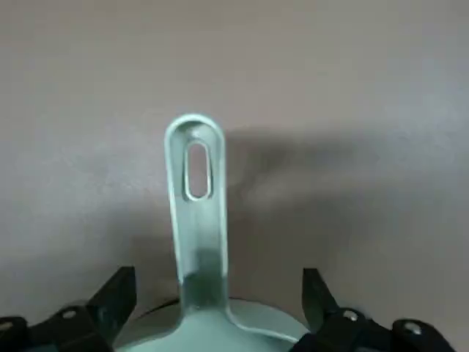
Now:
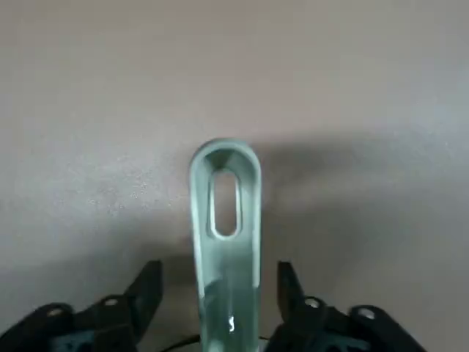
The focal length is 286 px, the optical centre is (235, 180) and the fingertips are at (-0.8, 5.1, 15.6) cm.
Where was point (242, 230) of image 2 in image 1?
[212, 194]
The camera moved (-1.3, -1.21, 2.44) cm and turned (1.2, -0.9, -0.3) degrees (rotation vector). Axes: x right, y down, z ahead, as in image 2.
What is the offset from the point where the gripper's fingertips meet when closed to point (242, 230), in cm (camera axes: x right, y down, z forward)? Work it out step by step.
In image 1: (212, 194)
Lens distortion: small
Without the rotation = (212, 194) rotated by (-1.2, 0.9, 0.3) degrees = (216, 200)
Shift in y = 200 - 230 = -30 px
Pixels from centre = 200 - 180 = 20 px
Depth = (focal length * move down - pixels from centre * move ahead) / shift = (286 * (-1.21) - 20 * 2.44) / (-30) = (-346.06 - 48.8) / (-30) = -394.86 / (-30) = 13.2 cm
Right of the camera = (x - centre x) * depth / focal length = (242 - 235) * 13.2 / 286 = 0.3 cm
Down from the camera = (y - centre y) * depth / focal length = (230 - 180) * 13.2 / 286 = 2.3 cm
From the fingertips = (right, down, depth) - fingertips = (0.3, 2.3, 13.2) - (-0.8, 5.1, 15.6) = (1.1, -2.8, -2.4) cm
Is that point where the fingertips would close? no
